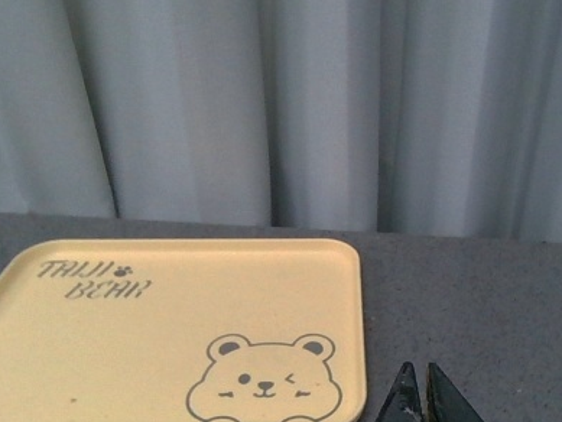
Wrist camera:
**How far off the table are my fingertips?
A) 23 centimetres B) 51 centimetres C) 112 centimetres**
A) 23 centimetres

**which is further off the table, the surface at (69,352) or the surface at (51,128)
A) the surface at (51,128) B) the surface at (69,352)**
A) the surface at (51,128)

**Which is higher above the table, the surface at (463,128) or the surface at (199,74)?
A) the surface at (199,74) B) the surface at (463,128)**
A) the surface at (199,74)

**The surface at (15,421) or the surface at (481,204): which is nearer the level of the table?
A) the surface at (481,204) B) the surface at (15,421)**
B) the surface at (15,421)

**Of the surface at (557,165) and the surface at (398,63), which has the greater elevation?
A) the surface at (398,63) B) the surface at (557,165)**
A) the surface at (398,63)

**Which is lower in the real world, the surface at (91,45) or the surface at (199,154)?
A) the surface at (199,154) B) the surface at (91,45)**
A) the surface at (199,154)

